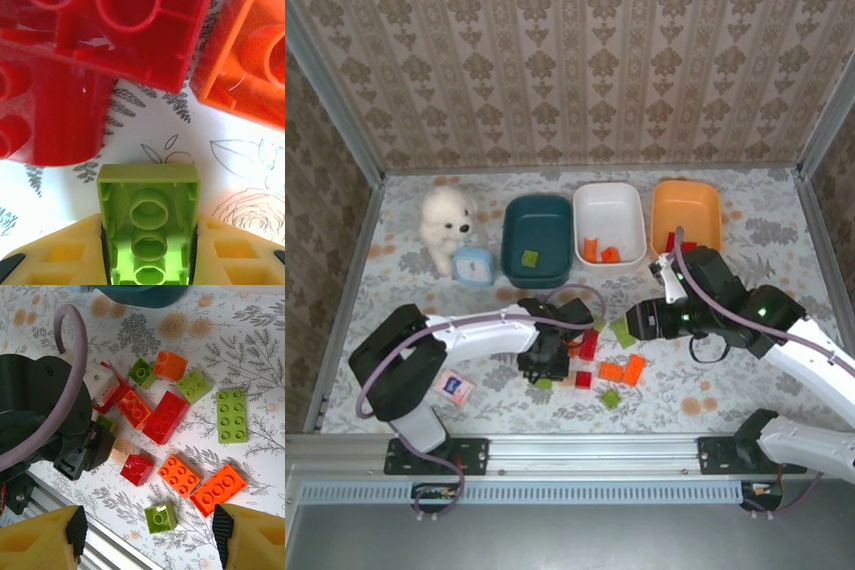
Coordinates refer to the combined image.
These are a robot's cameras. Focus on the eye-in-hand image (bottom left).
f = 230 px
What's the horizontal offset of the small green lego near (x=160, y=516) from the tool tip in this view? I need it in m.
Right 0.017 m

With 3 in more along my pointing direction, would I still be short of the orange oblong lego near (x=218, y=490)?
Yes

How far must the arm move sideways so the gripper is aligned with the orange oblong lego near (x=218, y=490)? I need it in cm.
Right 8.3 cm

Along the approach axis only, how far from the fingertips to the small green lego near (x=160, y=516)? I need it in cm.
14.5 cm

